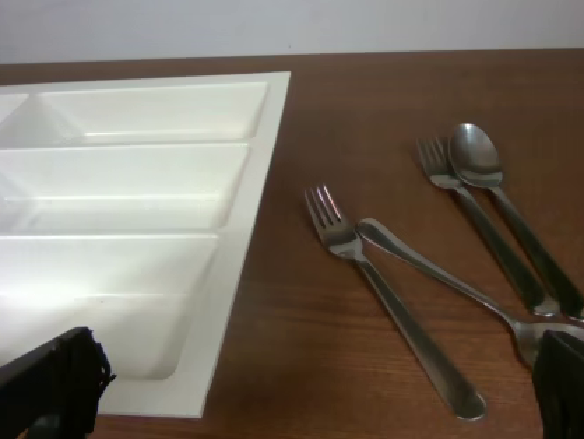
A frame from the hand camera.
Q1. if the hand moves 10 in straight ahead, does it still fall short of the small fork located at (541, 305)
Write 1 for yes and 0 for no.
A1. 0

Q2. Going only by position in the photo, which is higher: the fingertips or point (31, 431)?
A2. The fingertips are higher in the photo.

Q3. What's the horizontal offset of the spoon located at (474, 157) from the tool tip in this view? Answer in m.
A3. 0.139 m to the right to line up with the spoon located at (474, 157).

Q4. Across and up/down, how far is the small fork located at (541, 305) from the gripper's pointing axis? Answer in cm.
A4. To center the small fork located at (541, 305) on the tool axis, the gripper moves 14.3 cm to the right and 11.9 cm down.

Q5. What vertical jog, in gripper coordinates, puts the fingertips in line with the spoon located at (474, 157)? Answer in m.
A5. The gripper's vertical error to the spoon located at (474, 157), expressed in its own frame, is 0.074 m down.

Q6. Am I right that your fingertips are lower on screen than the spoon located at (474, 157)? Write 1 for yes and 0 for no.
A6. 1.

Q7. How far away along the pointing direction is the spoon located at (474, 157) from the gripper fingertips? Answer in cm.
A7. That'd be 30.8 cm.

